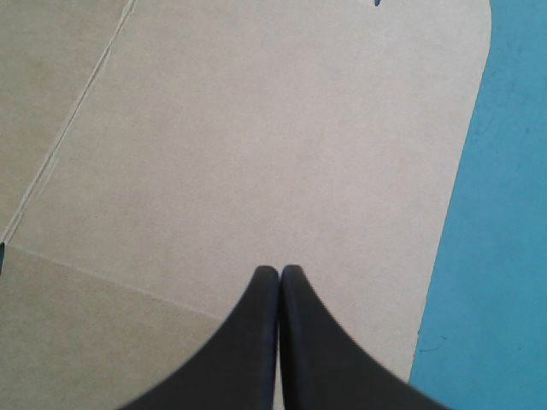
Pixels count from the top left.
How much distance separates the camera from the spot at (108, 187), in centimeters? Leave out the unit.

30.0

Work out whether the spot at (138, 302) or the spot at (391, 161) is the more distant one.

spot at (391, 161)

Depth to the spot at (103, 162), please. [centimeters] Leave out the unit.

30.4

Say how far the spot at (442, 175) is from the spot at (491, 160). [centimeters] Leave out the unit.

4.5

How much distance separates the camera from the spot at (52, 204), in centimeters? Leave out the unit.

29.3

